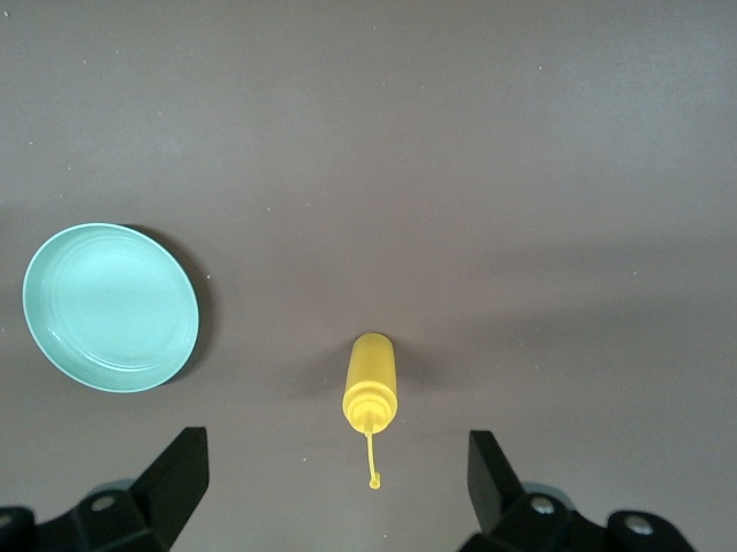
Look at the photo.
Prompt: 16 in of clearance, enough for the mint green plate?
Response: Yes.

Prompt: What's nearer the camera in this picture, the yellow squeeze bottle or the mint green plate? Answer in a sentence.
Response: Comparing how far the yellow squeeze bottle and the mint green plate are from the camera, the nearer is the yellow squeeze bottle.

